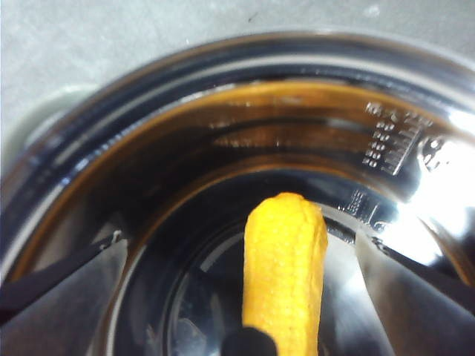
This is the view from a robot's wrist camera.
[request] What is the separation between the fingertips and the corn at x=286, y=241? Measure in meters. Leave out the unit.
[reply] 0.029
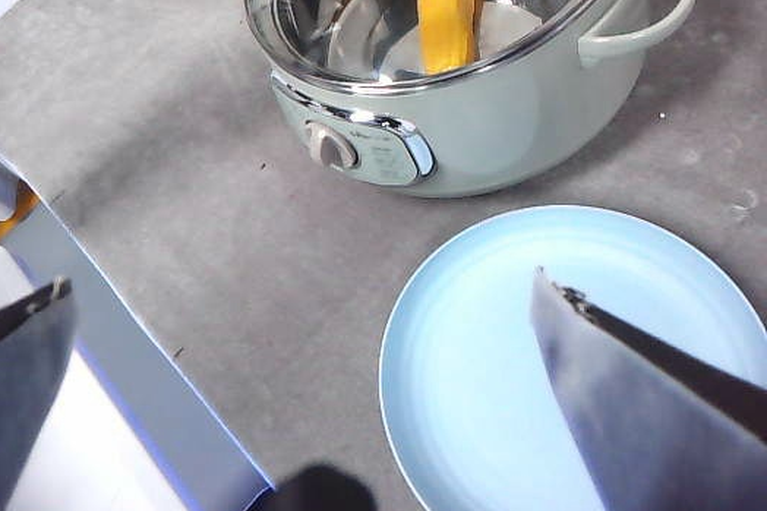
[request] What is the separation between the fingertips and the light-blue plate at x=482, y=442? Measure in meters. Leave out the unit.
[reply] 0.282
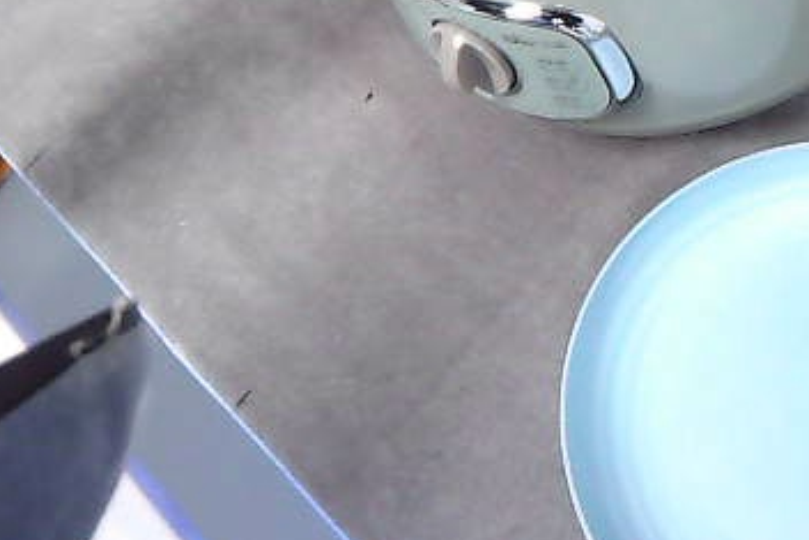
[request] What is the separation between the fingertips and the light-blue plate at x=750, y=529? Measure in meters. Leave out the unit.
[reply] 0.272
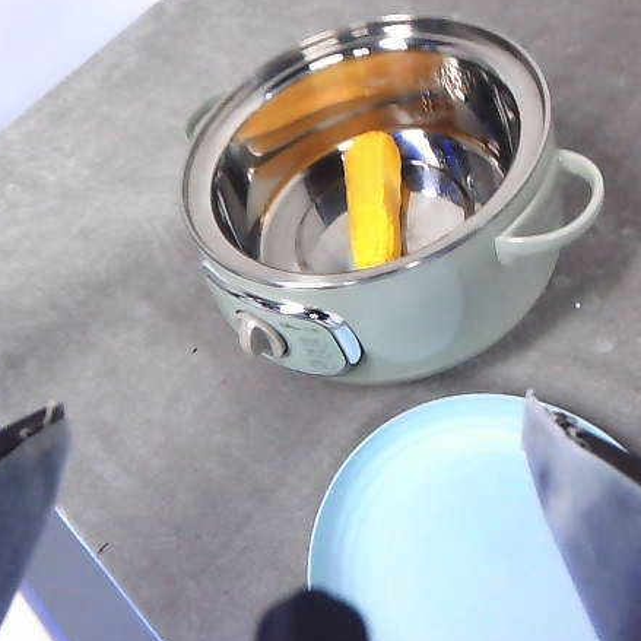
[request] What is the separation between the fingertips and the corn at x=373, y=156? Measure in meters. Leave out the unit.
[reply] 0.361
